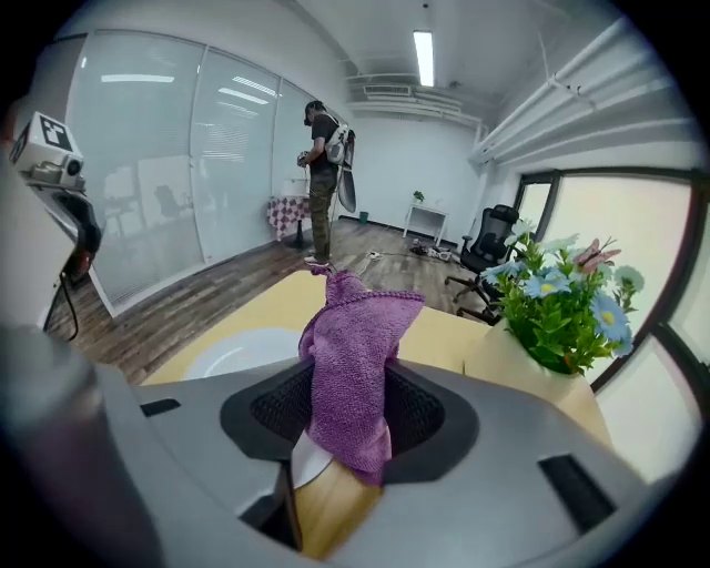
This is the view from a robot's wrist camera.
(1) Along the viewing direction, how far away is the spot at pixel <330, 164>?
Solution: 142.5cm.
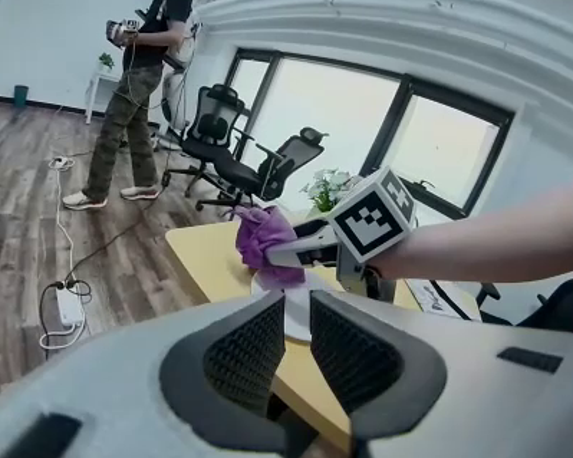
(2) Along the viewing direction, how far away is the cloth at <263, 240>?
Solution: 30.8cm.
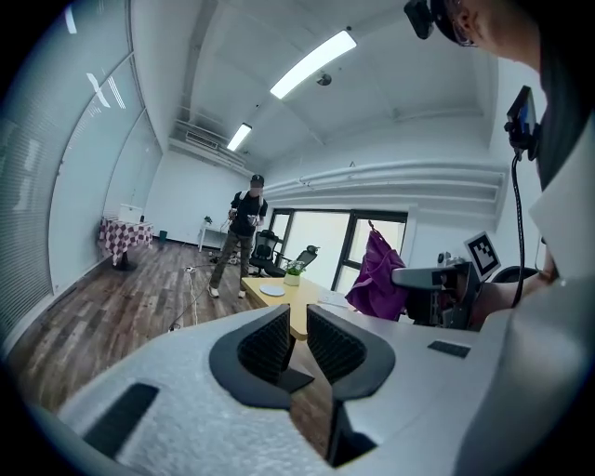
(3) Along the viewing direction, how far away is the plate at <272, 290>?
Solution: 80.9cm.
